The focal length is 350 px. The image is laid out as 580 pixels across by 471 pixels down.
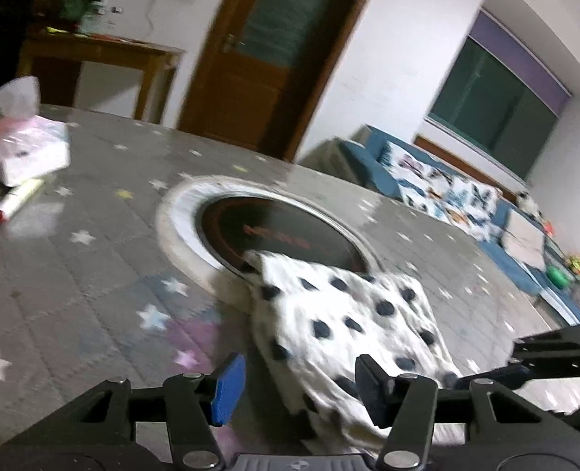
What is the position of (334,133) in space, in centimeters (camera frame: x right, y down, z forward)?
(31.4, -74.1, 239.2)

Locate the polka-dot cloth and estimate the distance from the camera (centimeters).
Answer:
[346,327], 26.9 centimeters

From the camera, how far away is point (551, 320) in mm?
2035

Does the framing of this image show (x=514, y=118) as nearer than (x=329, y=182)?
No

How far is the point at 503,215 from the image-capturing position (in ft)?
8.63

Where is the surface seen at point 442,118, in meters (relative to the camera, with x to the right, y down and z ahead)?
(1.472, -1.192, 3.008)

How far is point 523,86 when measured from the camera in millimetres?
2807

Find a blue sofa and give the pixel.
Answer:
(461,193)

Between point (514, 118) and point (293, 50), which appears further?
point (514, 118)

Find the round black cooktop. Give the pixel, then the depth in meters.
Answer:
(271, 235), 0.438 meters

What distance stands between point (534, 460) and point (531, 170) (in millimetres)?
4367

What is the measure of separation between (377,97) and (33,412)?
8.255 ft

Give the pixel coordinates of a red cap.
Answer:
(0, 216)

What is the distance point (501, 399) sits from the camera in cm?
7.2

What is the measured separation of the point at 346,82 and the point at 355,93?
10.2cm

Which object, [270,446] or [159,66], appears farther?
[159,66]

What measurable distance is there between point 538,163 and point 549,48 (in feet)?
4.61

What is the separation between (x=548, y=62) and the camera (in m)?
2.54

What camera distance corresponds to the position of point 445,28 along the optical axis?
200.2 centimetres

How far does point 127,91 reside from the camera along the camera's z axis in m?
2.04

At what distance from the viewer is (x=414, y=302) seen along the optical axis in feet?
1.11

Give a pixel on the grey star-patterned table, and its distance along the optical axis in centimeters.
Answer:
(68, 276), 23.3 centimeters

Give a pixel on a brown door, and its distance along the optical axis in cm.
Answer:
(262, 45), 222.4 cm
